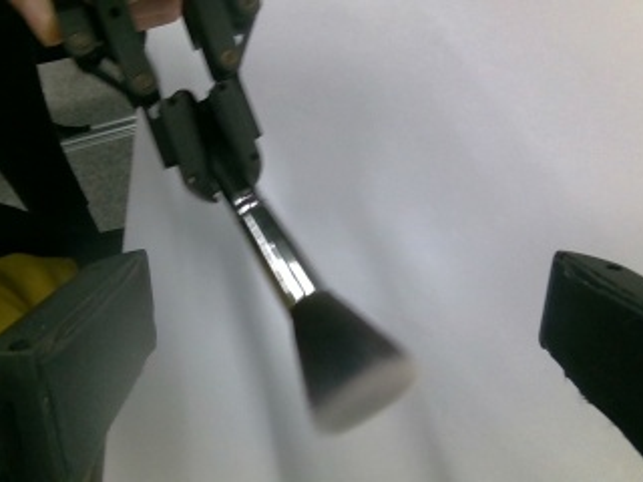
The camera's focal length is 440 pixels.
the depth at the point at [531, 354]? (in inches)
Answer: approx. 7.0in
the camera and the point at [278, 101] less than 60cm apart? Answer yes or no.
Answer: yes
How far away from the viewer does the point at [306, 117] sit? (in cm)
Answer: approx. 27.1cm
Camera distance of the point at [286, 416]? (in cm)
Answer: approx. 17.4cm
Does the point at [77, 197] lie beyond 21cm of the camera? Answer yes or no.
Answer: yes
